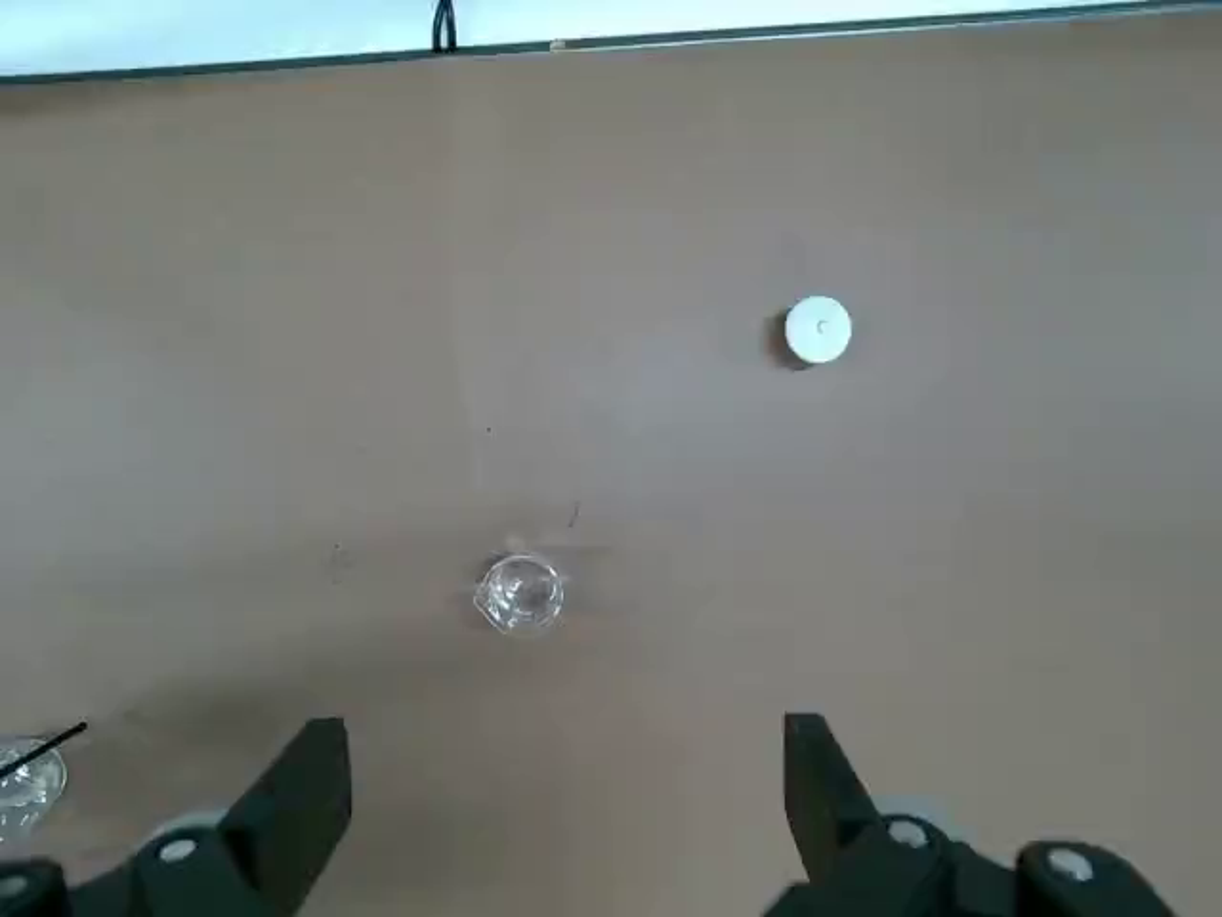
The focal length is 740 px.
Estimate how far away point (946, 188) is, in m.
0.604
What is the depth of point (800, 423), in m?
0.605
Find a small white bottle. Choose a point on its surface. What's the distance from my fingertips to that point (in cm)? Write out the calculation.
Where the fingertips would meet: pixel (572, 720), depth ≈ 15.6 cm
Small white bottle: pixel (820, 331), depth ≈ 57.7 cm
Forward = object depth − fingertip depth = 57.7 − 15.6 = 42.1 cm
Right of the fingertips ≈ 17.0 cm
Down from the fingertips ≈ -15.6 cm
Straight-line distance = √(forward² + right² + down²) = √(42.1² + 17.0² + (-15.6)²) = 48.0 cm
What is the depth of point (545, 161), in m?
0.598
